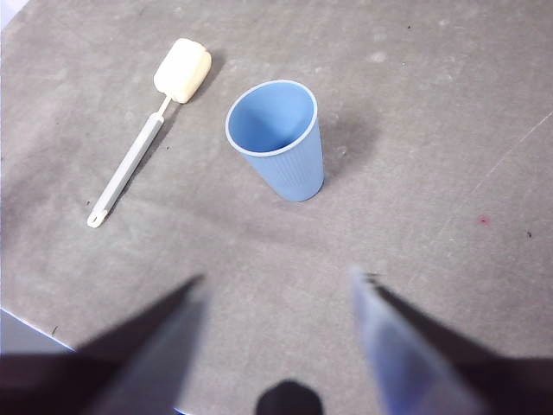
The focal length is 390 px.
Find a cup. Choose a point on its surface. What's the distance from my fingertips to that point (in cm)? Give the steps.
Where the fingertips would meet: at (283, 281), depth ~ 13.4 cm
Cup: at (271, 125), depth ~ 38.8 cm
Ahead = object depth - fingertip depth = 38.8 - 13.4 = 25.4 cm
Right of the fingertips ~ -1.2 cm
Down from the fingertips ~ -10.6 cm
Straight-line distance = sqrt(ahead**2 + right**2 + down**2) = sqrt(25.4**2 + (-1.2)**2 + (-10.6)**2) = 27.5 cm
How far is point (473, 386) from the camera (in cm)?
6.7
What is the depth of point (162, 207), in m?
0.460
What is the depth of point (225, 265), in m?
0.402
